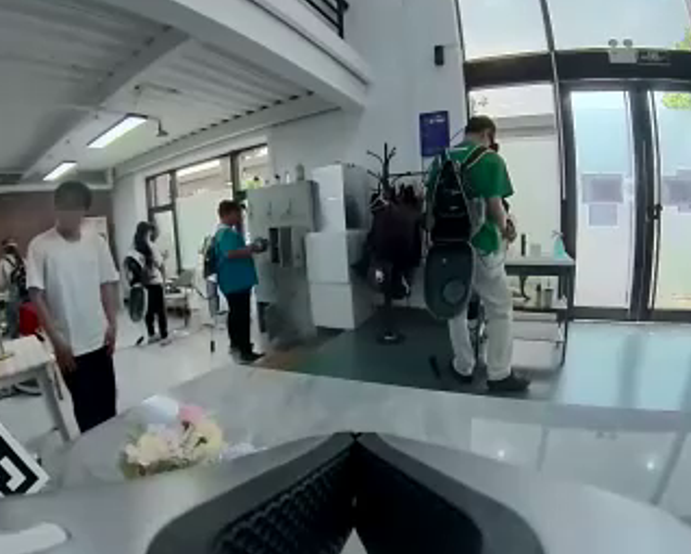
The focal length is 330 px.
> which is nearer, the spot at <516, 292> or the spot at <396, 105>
the spot at <516, 292>
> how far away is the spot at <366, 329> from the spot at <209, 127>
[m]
about 3.50 metres
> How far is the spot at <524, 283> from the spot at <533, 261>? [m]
about 0.24 metres
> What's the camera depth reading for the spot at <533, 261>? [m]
about 2.15 metres
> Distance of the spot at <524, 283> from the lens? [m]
about 2.32 metres
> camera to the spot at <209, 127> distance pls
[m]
about 4.21 metres
